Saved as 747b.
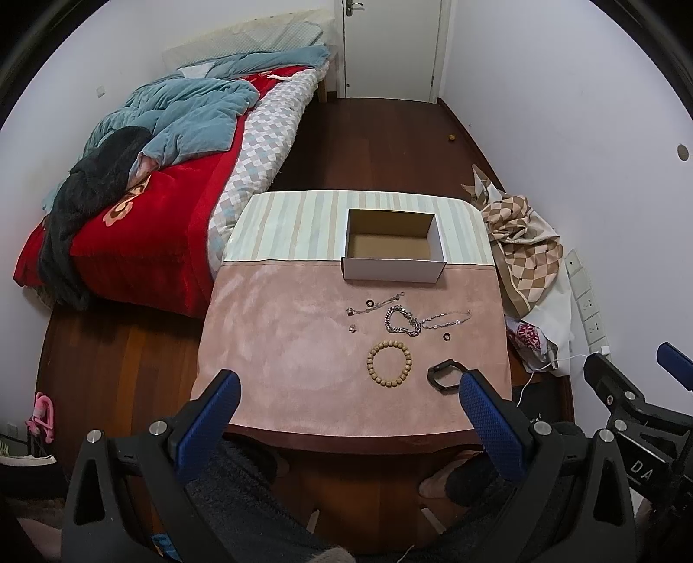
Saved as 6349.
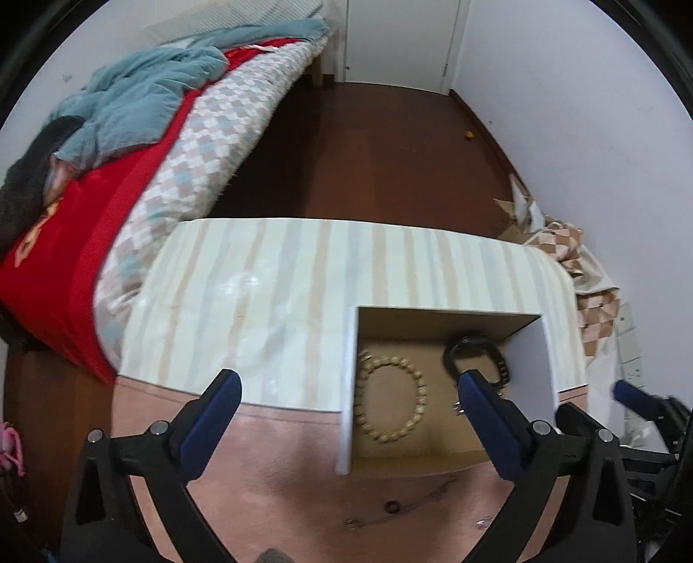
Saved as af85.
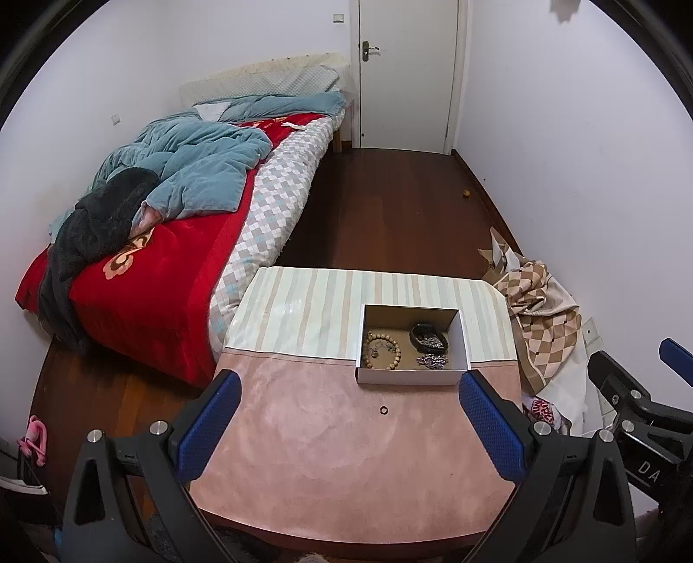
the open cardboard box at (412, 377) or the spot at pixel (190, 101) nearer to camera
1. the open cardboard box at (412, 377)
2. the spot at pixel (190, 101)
1
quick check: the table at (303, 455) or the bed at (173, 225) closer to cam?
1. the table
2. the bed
1
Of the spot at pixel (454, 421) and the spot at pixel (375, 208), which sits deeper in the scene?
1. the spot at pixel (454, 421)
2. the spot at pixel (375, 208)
2
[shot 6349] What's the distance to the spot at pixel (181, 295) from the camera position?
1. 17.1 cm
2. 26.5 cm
2
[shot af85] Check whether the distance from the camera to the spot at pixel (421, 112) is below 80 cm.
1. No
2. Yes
1
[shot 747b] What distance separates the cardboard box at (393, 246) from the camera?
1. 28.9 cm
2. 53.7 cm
2
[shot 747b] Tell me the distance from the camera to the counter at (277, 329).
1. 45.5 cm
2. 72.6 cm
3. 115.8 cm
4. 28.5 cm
1
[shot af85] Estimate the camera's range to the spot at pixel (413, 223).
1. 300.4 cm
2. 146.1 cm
2
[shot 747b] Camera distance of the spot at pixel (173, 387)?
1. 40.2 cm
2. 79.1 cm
2
